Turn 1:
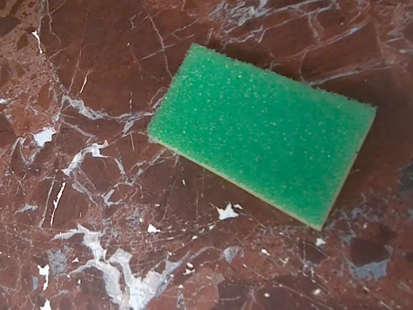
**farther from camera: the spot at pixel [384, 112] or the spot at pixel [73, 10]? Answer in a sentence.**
The spot at pixel [73, 10] is more distant.

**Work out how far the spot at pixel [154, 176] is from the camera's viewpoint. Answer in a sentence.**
Its depth is about 26.9 cm.

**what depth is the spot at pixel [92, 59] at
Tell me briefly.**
30.3 cm.

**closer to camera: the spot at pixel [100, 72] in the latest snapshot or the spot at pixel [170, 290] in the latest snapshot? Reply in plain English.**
Looks like the spot at pixel [170, 290] in the latest snapshot.

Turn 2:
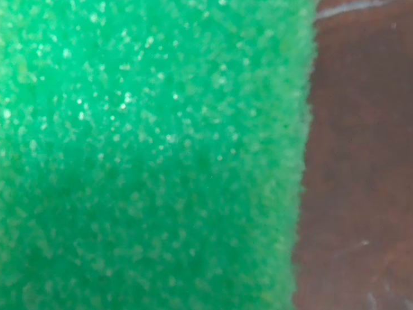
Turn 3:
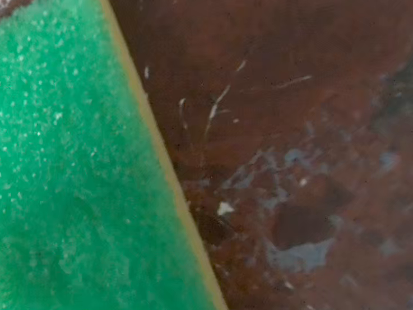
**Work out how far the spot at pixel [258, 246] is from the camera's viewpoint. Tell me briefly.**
Looks like 12.8 cm.

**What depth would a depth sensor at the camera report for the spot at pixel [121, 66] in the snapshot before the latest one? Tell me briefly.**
Somewhere near 7.2 cm.

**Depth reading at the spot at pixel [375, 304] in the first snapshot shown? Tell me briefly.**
Close to 23.1 cm.

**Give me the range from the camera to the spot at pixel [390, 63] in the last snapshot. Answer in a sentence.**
It's 12.3 cm away.

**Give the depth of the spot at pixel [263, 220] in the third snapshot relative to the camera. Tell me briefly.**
Depth: 12.7 cm.

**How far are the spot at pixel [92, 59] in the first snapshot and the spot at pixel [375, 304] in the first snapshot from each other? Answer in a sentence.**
It's about 24.1 cm.

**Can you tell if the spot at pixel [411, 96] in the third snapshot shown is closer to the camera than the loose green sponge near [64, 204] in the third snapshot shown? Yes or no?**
no

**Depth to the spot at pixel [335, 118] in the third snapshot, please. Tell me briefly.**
Around 12.4 cm.

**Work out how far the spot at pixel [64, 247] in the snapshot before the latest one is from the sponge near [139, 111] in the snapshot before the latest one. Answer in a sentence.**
It comes to 2.9 cm.

